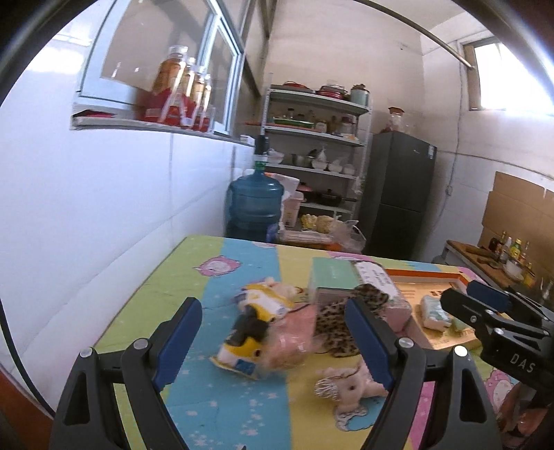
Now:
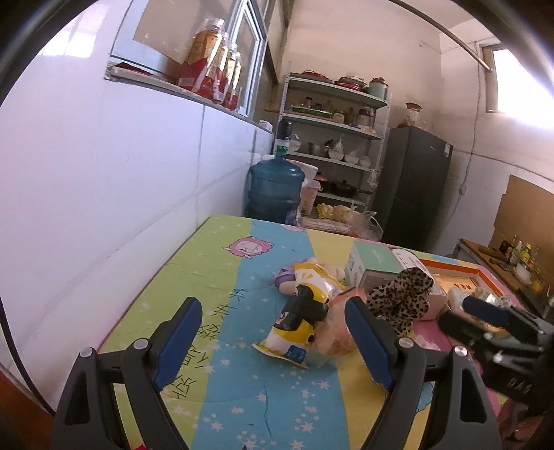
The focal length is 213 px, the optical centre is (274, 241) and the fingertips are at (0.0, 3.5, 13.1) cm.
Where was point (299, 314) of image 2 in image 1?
[245, 332]
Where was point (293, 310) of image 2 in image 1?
[240, 328]
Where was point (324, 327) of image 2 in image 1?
[268, 344]
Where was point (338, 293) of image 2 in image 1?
[286, 311]
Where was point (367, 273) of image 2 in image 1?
[319, 290]
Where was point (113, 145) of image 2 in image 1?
[85, 186]
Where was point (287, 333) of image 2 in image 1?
[235, 348]
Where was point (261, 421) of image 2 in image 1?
[211, 424]
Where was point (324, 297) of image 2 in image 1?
[269, 316]
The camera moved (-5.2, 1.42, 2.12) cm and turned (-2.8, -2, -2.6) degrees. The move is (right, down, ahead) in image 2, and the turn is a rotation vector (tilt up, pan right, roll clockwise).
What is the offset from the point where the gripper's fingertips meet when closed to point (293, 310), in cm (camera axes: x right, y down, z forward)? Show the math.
Match in image 1: (240, 328)
Lens distortion: too large to triangulate
Estimated depth ~ 20.0 cm
Right of the camera ~ 1.8 cm
Down from the camera ~ 6.7 cm
Offset = (right, down, depth) - fingertips = (1.8, 6.7, 20.0) - (0.0, 3.5, 13.1) = (1.8, 3.2, 6.9) cm
Would the fingertips close on that exact spot? no
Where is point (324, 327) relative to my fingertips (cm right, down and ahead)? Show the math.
Match in image 1: (268, 344)
Lens distortion: too large to triangulate
Estimated depth ~ 18.3 cm
Right of the camera ~ 4.6 cm
Down from the camera ~ 8.0 cm
Offset = (right, down, depth) - fingertips = (4.6, 8.0, 18.3) - (0.0, 3.5, 13.1) = (4.6, 4.5, 5.2) cm
Would the fingertips close on that exact spot? no
